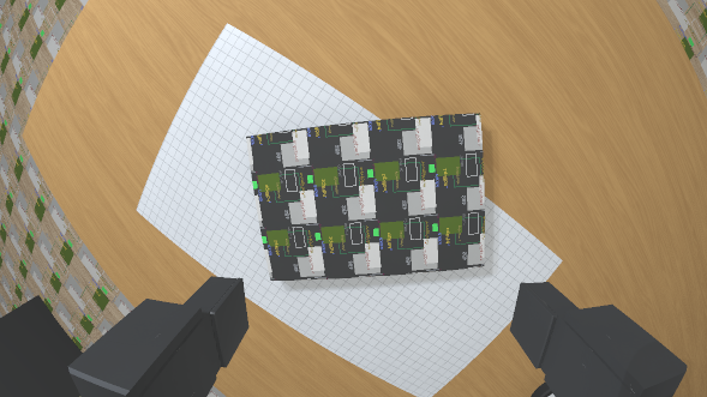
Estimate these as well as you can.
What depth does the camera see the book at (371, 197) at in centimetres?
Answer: 33.3
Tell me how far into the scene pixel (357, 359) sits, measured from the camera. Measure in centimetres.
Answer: 40.2
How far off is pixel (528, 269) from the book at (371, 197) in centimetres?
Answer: 21.1
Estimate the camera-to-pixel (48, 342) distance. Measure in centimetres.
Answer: 138.5
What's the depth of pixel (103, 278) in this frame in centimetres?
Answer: 138.3
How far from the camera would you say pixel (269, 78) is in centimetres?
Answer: 33.7
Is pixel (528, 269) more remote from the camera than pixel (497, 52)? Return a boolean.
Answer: True
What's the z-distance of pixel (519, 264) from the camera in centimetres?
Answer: 35.4
